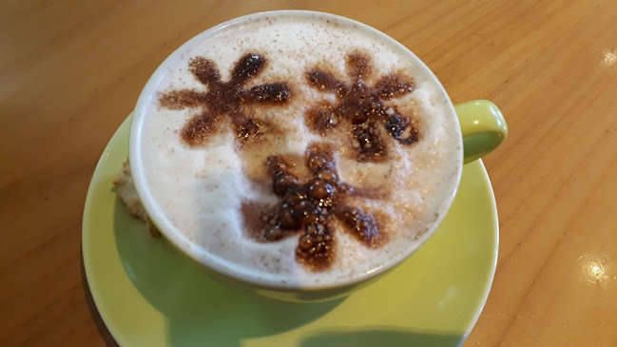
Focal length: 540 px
Give your best guess for how wide the green ceramic cup seen at x=472, y=139 is.
(1) 11.7 cm
(2) 6.3 cm
-> 1
From the camera, how far is the green ceramic cup seen at x=472, y=139?
(1) 9.0 cm
(2) 17.9 cm
-> 2
What gripper opening do I need for the cappuccino cup seen at x=300, y=153?
(1) 11.5 cm
(2) 5.4 cm
-> 1
In this picture, how far from the camera is the biscuit piece seen at x=132, y=197?
(1) 19.4 cm
(2) 38.3 cm
-> 1
